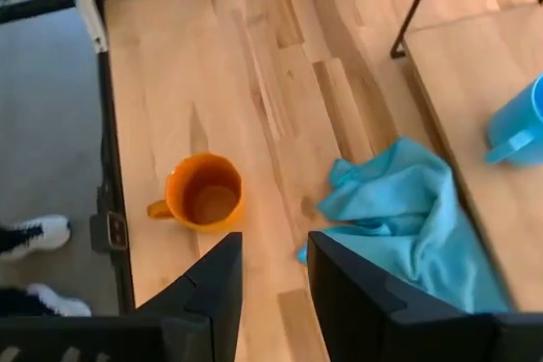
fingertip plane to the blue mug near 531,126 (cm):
25.9
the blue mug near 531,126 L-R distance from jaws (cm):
28.9 to the right
